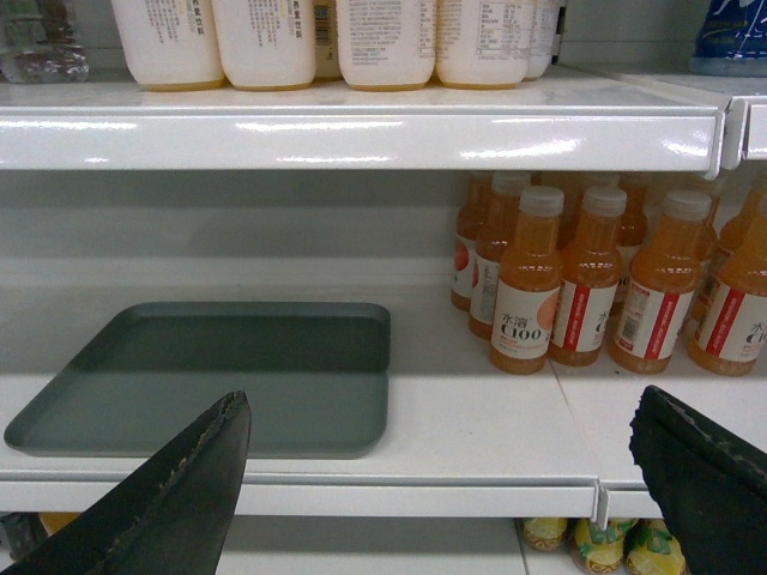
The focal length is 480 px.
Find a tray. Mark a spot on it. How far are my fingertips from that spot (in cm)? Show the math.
Where the fingertips would meet: pixel (434, 403), depth ≈ 10.1 cm
Tray: pixel (320, 410), depth ≈ 46.1 cm
Ahead = object depth - fingertip depth = 46.1 - 10.1 = 36.0 cm
Right of the fingertips ≈ -7.7 cm
Down from the fingertips ≈ 8.8 cm
Total distance = sqrt(ahead^2 + right^2 + down^2) = sqrt(36.0^2 + (-7.7)^2 + 8.8^2) = 37.9 cm
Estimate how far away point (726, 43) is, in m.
0.38
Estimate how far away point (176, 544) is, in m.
0.07
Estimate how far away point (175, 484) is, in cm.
7.2
